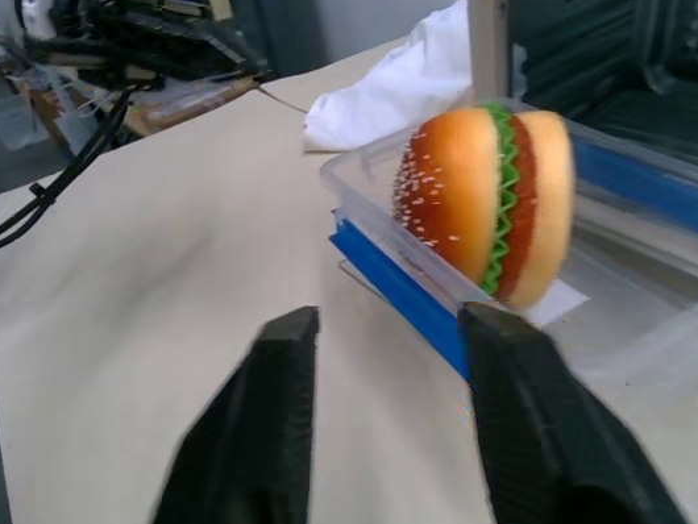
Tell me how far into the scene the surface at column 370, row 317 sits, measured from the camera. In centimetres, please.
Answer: 32.7 centimetres
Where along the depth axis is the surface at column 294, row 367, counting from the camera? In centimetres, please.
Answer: 7.4 centimetres
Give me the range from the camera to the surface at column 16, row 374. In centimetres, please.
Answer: 35.7 centimetres
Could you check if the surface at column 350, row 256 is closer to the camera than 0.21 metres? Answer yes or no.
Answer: no
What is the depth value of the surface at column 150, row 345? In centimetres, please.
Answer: 35.4 centimetres
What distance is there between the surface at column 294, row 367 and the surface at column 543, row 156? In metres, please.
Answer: 0.185 metres
